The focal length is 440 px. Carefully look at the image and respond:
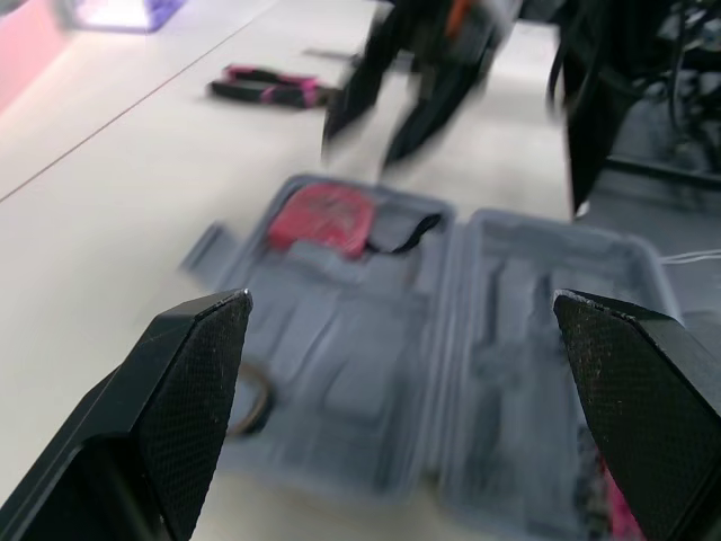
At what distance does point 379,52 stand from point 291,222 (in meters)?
0.12

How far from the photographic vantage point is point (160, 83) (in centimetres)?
45.1

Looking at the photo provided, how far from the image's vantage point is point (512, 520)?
17.7cm

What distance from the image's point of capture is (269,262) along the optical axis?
0.27 m

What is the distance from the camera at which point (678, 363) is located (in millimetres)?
64

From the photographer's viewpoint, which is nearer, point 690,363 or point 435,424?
point 690,363

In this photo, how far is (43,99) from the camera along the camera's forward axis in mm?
416

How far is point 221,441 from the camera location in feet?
0.27

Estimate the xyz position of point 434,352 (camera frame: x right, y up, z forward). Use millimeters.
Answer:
(38, -43, 227)

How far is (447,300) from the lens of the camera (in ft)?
0.81

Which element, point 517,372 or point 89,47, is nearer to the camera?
point 517,372

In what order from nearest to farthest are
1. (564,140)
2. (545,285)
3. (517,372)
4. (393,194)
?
(517,372) < (545,285) < (393,194) < (564,140)

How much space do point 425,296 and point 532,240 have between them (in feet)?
0.30

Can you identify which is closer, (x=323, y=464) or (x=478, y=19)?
(x=323, y=464)

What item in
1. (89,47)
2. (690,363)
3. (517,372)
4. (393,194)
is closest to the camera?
(690,363)

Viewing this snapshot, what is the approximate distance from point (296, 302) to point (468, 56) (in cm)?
15.9

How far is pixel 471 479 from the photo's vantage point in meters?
0.19

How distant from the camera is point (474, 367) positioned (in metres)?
0.23

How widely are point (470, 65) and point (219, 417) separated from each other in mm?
215

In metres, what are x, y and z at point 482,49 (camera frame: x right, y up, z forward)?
(0.063, 0.113, 0.229)

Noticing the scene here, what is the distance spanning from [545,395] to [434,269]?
9.2 centimetres

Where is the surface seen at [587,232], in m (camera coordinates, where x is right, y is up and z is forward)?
(0.149, 0.023, 0.290)

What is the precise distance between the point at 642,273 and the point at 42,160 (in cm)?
44.7
